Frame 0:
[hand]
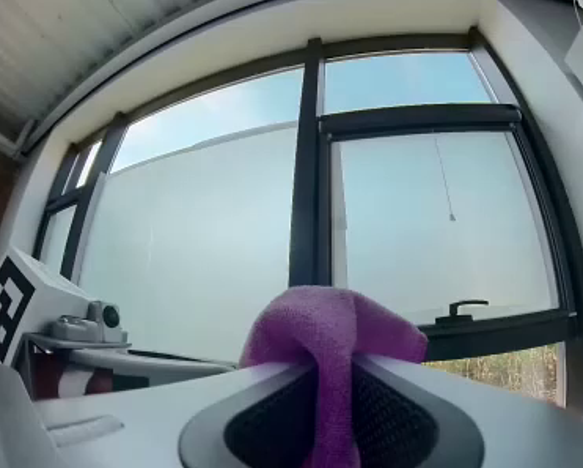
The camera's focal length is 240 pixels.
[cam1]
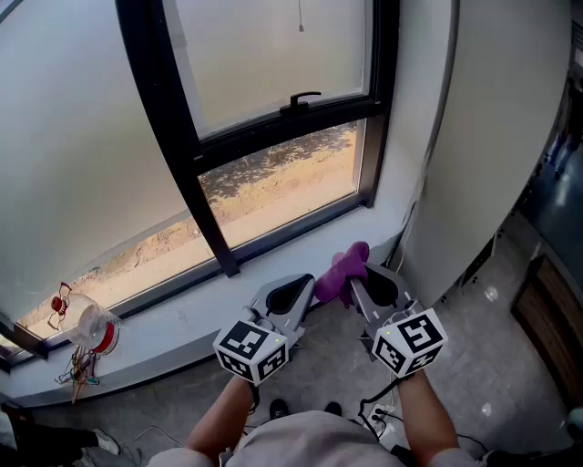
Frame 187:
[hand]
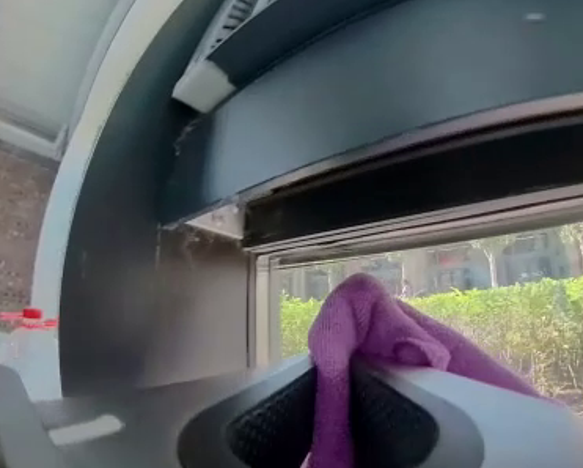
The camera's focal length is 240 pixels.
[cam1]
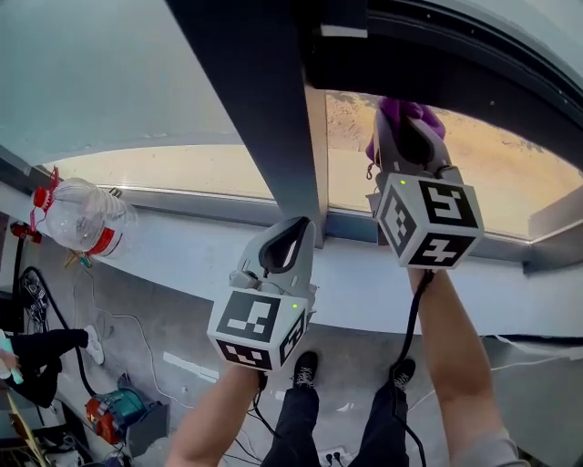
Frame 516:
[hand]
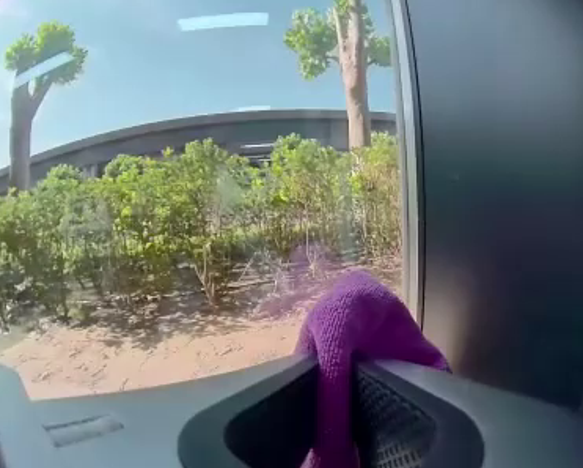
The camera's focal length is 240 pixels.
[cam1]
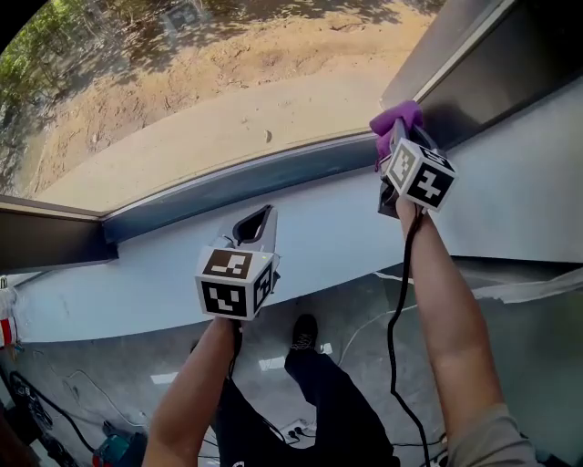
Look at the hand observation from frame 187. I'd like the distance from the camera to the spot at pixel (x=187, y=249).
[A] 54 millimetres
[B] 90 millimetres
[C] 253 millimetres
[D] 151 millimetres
[D] 151 millimetres
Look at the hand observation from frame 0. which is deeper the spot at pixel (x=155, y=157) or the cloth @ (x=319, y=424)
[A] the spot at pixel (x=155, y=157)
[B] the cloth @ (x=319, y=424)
[A] the spot at pixel (x=155, y=157)
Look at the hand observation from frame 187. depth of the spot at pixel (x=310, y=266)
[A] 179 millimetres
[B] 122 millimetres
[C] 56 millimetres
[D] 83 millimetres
[A] 179 millimetres
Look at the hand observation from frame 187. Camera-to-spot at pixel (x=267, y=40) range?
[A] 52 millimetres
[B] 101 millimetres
[B] 101 millimetres
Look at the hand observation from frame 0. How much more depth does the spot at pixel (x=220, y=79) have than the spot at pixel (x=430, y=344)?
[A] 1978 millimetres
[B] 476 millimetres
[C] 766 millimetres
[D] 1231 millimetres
[C] 766 millimetres
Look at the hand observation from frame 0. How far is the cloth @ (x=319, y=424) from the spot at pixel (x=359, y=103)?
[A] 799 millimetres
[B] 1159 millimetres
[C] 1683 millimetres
[B] 1159 millimetres
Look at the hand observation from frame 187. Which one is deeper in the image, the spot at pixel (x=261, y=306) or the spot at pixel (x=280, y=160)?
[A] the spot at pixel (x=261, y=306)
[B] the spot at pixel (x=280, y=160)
[A] the spot at pixel (x=261, y=306)
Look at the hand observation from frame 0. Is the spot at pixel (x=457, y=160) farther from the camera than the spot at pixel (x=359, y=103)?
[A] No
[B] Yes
[A] No
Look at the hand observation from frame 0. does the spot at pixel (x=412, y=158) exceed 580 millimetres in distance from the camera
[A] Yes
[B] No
[A] Yes
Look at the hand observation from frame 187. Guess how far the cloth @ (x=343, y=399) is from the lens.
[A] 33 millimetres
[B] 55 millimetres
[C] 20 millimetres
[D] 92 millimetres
[D] 92 millimetres
